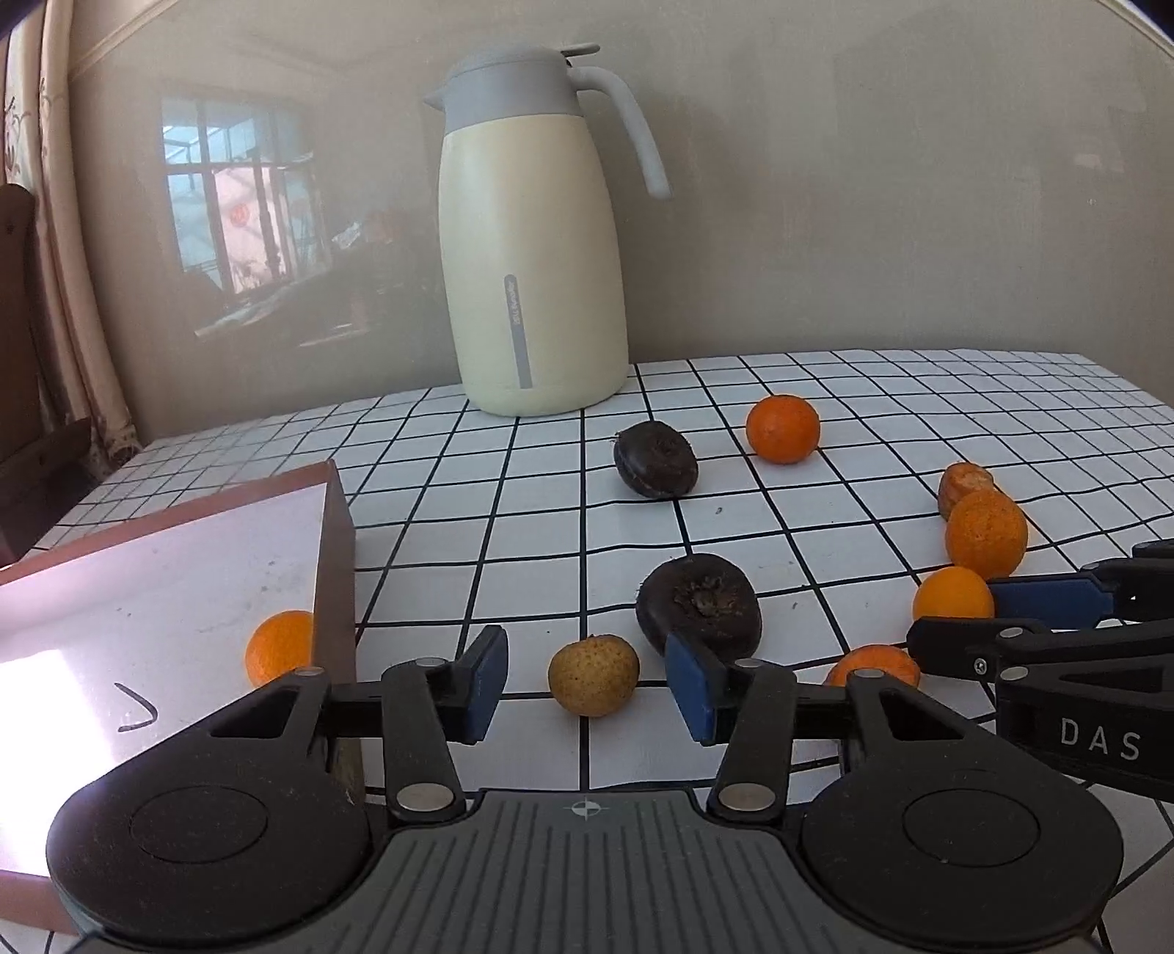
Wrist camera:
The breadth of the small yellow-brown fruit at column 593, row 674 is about 1.1 inches.
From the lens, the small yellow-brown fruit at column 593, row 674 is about 6.2 inches away.
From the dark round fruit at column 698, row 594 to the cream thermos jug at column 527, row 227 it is 10.5 inches.
